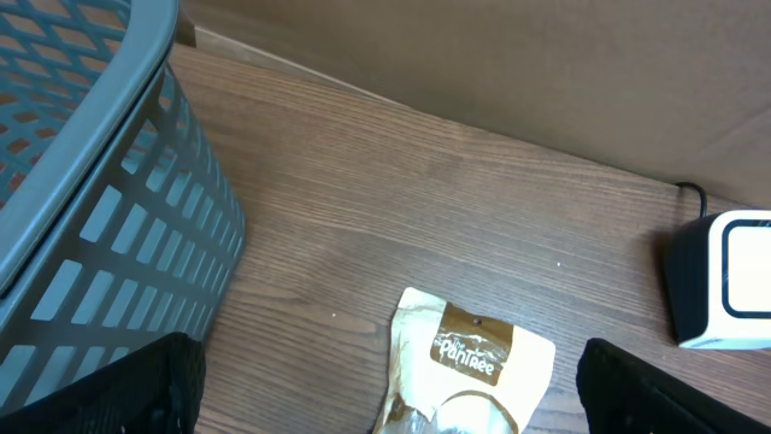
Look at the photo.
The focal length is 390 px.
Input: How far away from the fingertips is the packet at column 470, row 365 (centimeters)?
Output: 29.4 centimeters from the fingertips.
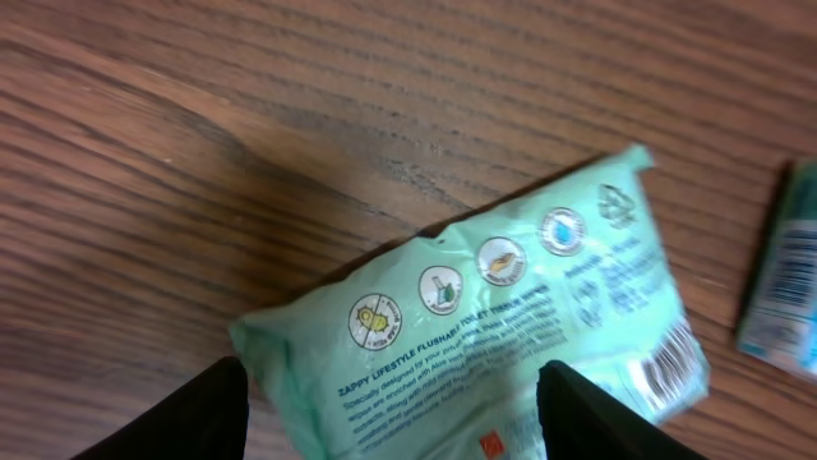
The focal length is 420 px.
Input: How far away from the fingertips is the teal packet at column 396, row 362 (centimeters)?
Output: 0.8 centimeters from the fingertips.
